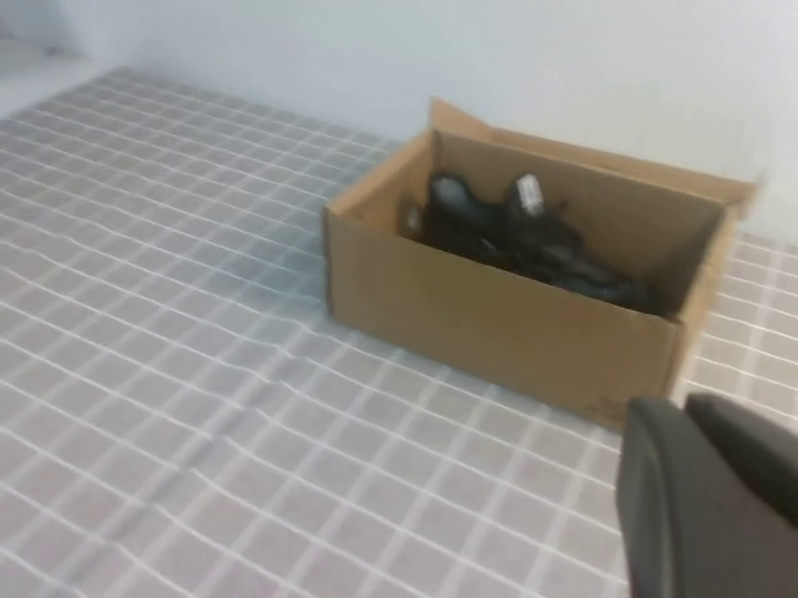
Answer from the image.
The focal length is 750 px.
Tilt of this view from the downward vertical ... 53°
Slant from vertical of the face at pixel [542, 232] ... 52°
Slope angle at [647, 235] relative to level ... 88°
